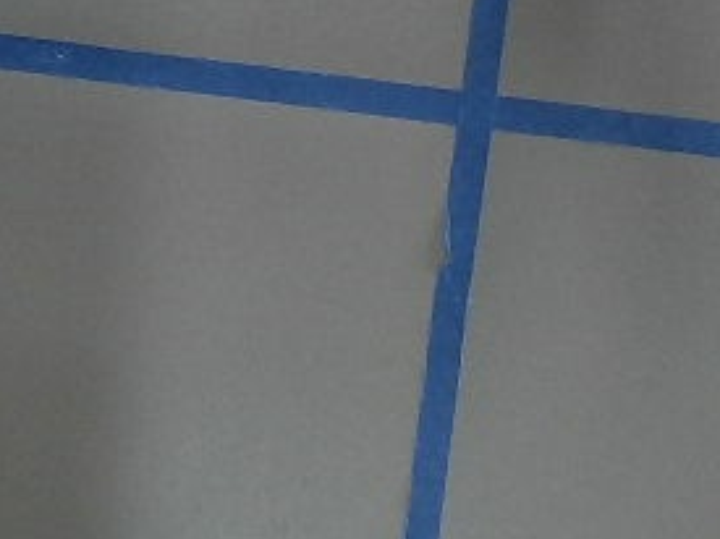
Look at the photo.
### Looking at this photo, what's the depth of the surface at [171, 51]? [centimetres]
33.7 centimetres or so.

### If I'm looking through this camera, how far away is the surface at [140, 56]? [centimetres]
Looks like 33.6 centimetres.

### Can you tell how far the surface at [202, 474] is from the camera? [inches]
I'd estimate 13.6 inches.

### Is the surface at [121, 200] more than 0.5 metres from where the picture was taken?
nope

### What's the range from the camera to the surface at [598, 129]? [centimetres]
The surface at [598, 129] sits about 35.2 centimetres away.

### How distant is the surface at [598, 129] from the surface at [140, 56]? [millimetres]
Just about 131 millimetres.

